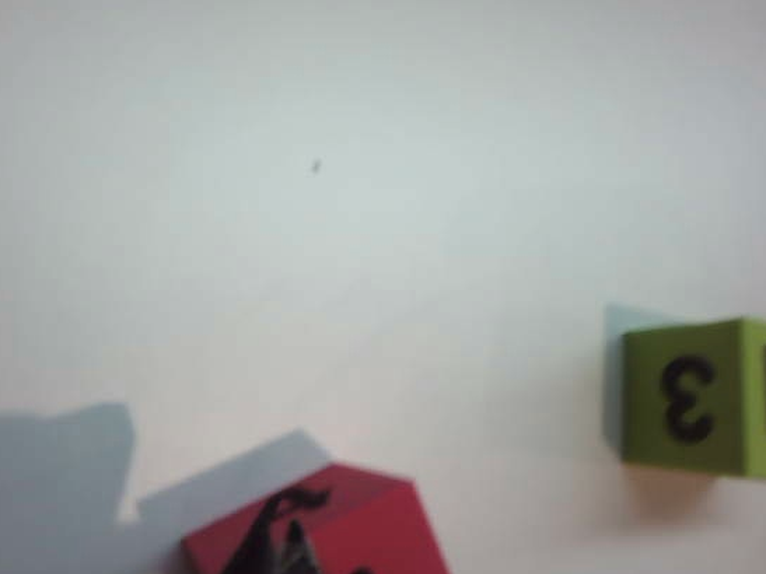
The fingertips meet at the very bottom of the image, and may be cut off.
> how far is the red block seen at x=371, y=527 in front of gripper along the direction its pointing
Reply in plain English.
Approximately 3.4 centimeters.
> Follow the gripper's pointing line: does it get within 2 centimeters of the red block seen at x=371, y=527? Yes or no?
no
> How far forward along the tool axis does the green block seen at x=698, y=398 sit relative to the gripper's fingertips? Reply in plain English.
Around 10.5 centimeters forward.
> Left or right of the gripper: the green block seen at x=698, y=398? Reply in plain English.
The answer is right.
